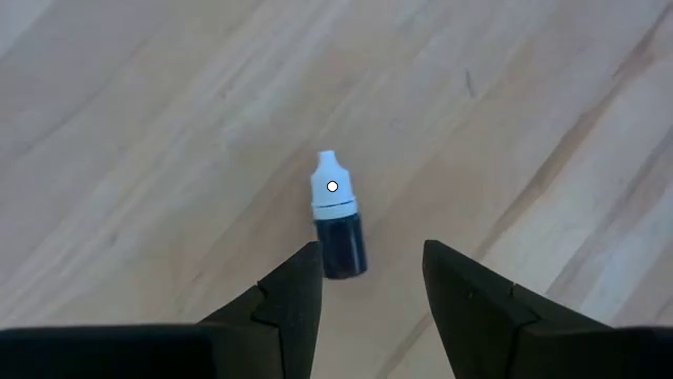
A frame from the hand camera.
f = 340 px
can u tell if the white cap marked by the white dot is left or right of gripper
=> Left
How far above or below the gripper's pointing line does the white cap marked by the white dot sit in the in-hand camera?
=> Up 0.014 m
